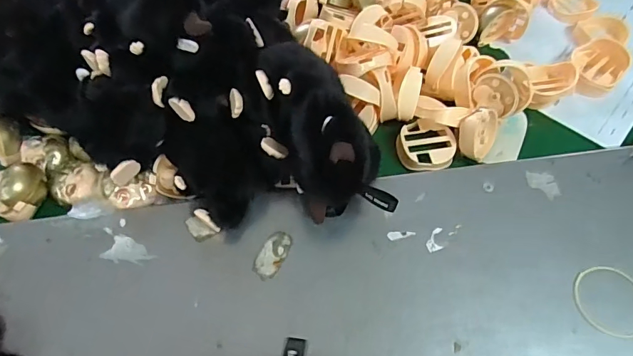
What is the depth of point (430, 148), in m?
0.42
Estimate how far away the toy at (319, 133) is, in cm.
35.7
